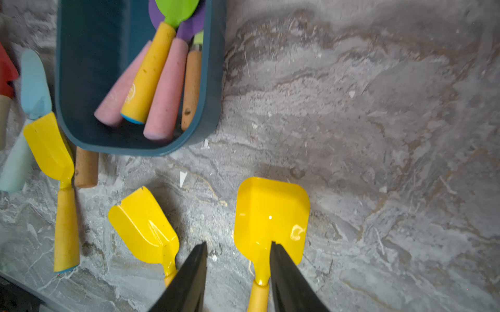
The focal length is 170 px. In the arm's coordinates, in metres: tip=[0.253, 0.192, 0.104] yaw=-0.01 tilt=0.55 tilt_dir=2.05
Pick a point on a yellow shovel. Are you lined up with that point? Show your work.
Yellow shovel: at (47, 143)
Where the gripper would land: (264, 209)
Gap right in the picture: about -0.310 m
Gap up in the picture: about 0.064 m
Picture right, in the arm's axes = (cos(yaw), sin(yaw)) = (cos(-0.01), sin(-0.01)) = (1.000, -0.010)
Picture up, in the arm's axes = (-sin(yaw), cos(yaw)) = (0.010, 1.000)
Move = gap right * picture right + gap up * picture up = -0.310 * (1.000, -0.010) + 0.064 * (0.010, 1.000) = (-0.309, 0.067) m
Target = tip + move = (0.253, 0.192) + (-0.309, 0.067) = (-0.056, 0.259) m
Length of the move = sqrt((-0.309)^2 + 0.067^2) = 0.316 m
Lined up (within 0.02 m)? 0.316 >= 0.02, so no
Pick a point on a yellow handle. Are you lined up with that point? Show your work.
Yellow handle: at (66, 244)
Where the gripper would land: (264, 209)
Gap right in the picture: about -0.262 m
Gap up in the picture: about -0.063 m
Picture right, in the arm's axes = (cos(yaw), sin(yaw)) = (cos(-0.01), sin(-0.01)) = (1.000, -0.010)
Picture up, in the arm's axes = (-sin(yaw), cos(yaw)) = (0.010, 1.000)
Move = gap right * picture right + gap up * picture up = -0.262 * (1.000, -0.010) + (-0.063) * (0.010, 1.000) = (-0.263, -0.060) m
Target = tip + move = (0.253, 0.192) + (-0.263, -0.060) = (-0.010, 0.132) m
Length of the move = sqrt((-0.263)^2 + (-0.060)^2) = 0.270 m
Lined up (within 0.02 m)? 0.270 >= 0.02, so no
